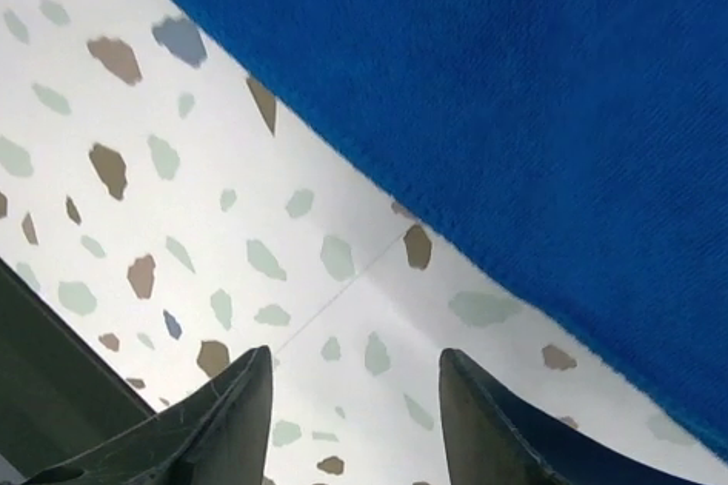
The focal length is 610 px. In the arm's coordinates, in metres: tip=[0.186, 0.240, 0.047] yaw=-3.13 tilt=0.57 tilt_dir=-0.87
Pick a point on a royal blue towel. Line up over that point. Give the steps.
Royal blue towel: pixel (596, 94)
Spot straight below the gripper: (407, 294)
Error right in the picture ≈ 0.045 m
Error up in the picture ≈ 0.062 m
Picture right, in the arm's axes = (cos(yaw), sin(yaw)) = (cos(-3.13), sin(-3.13)) = (-1.000, -0.012)
Picture up, in the arm's axes = (-sin(yaw), cos(yaw)) = (0.012, -1.000)
Move = error right · picture right + error up · picture up = 0.045 · (-1.000, -0.012) + 0.062 · (0.012, -1.000) = (-0.044, -0.063) m
Target = tip + move = (0.186, 0.240) + (-0.044, -0.063) = (0.142, 0.177) m
Length of the move = √((-0.044)² + (-0.063)²) = 0.077 m
Lined up to begin with (within 0.02 m)? 0.077 ≥ 0.02, so no
